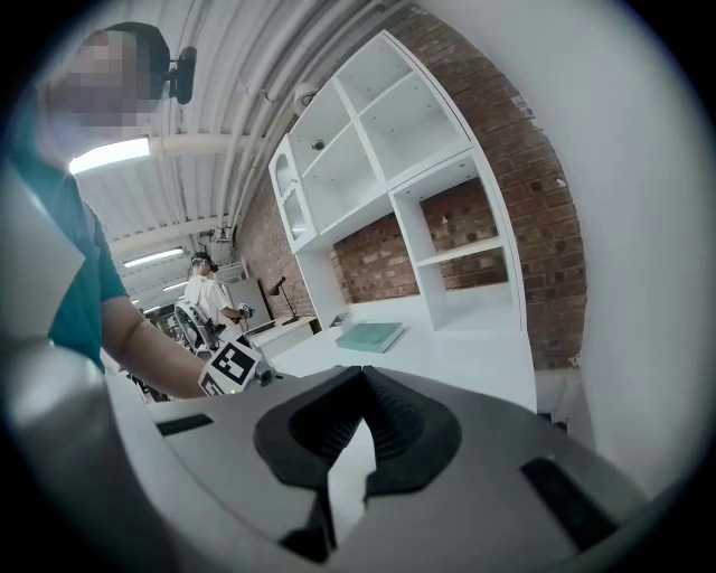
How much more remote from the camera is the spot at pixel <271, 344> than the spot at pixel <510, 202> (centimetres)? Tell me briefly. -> About 79.8 centimeters further away.
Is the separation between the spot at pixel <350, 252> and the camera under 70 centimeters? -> nope
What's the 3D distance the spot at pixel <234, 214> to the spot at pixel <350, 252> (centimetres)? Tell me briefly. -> About 235.5 centimeters apart.
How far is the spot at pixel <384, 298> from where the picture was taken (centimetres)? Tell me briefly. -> 104.1 centimeters from the camera.
